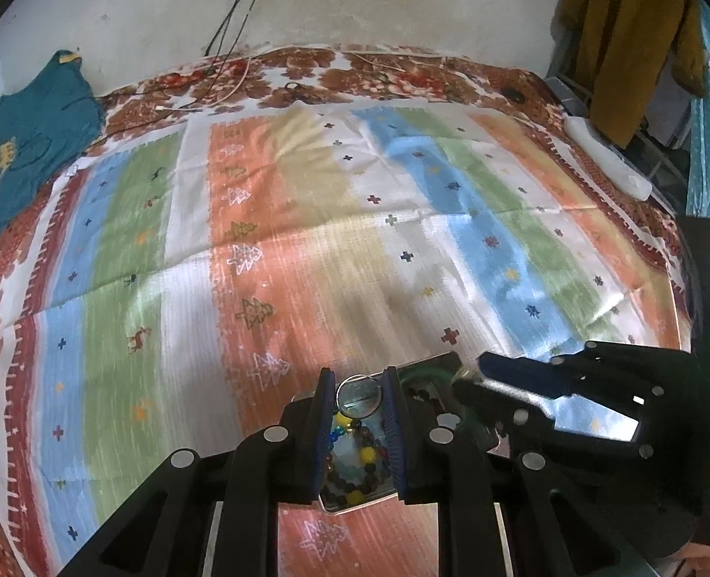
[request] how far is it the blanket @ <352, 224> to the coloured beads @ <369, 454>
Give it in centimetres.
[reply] 26.5
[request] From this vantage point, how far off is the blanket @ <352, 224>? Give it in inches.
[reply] 14.9
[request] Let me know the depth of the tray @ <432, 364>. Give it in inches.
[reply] 9.2
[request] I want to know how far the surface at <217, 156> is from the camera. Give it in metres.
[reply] 0.458
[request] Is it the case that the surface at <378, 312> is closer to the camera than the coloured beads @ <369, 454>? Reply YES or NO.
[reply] NO
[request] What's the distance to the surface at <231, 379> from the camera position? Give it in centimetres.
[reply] 25.9
